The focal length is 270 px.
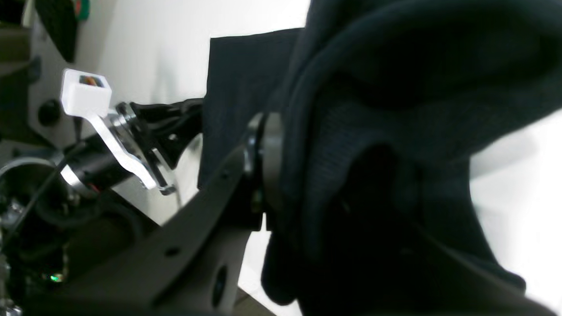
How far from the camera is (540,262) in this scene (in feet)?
0.519

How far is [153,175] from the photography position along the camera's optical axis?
276mm

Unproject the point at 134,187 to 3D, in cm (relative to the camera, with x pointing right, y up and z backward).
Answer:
(-25.9, -5.2, -48.3)

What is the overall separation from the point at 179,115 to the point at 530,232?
330mm

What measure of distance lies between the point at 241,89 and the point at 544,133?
0.830ft

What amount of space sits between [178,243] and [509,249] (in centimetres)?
20.6

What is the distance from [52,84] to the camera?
0.764m

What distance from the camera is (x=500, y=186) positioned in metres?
0.169

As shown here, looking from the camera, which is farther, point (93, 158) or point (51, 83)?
point (51, 83)

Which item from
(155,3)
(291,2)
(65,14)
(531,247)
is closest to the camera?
(531,247)

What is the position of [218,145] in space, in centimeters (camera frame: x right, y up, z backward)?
(-7.3, 1.5, -31.6)

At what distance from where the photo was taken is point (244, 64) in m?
0.295

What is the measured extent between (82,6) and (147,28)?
0.279 m

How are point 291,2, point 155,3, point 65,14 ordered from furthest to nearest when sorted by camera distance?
point 65,14, point 155,3, point 291,2

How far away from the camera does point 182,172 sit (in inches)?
15.42

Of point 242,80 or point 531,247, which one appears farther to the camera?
point 242,80

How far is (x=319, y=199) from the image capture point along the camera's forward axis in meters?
0.086

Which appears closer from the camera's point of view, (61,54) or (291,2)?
(291,2)

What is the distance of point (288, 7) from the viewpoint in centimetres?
26.9

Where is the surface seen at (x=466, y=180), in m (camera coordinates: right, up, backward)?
(0.123, -0.015, -0.173)

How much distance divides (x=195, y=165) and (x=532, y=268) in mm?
350

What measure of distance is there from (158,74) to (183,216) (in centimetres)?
41.6

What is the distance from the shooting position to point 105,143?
26.5 cm
